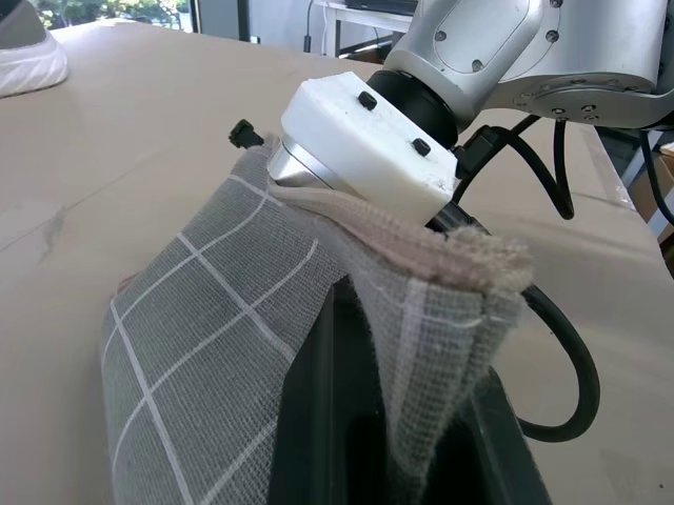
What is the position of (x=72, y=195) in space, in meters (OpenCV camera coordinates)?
(-0.180, -0.040, 0.279)

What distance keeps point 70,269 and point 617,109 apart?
10.89 inches

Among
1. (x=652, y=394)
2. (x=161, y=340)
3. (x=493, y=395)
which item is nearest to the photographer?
(x=493, y=395)

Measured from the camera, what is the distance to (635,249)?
0.284m

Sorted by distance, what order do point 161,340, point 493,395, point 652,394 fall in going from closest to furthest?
point 493,395 → point 161,340 → point 652,394

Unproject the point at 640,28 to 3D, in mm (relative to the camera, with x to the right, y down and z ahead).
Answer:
(116, -86, 157)

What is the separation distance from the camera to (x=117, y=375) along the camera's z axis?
5.08 inches

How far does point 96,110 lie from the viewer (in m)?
0.420

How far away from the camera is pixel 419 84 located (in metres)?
0.152

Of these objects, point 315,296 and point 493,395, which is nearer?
point 493,395

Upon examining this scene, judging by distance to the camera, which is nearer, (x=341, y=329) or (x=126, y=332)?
(x=341, y=329)

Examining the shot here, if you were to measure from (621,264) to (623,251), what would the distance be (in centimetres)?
1.7

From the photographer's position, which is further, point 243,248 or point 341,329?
point 243,248

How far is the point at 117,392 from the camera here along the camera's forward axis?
0.124 meters

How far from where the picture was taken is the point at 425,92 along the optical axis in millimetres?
152

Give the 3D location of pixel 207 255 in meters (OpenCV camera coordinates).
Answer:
(-0.044, 0.000, 0.141)

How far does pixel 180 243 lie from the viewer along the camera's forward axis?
15.5cm

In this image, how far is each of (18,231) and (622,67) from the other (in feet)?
1.040

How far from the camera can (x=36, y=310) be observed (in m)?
0.190

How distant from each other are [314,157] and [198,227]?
7.6cm

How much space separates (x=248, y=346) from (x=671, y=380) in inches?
8.00

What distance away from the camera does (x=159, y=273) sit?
151mm

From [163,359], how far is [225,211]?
0.056 m
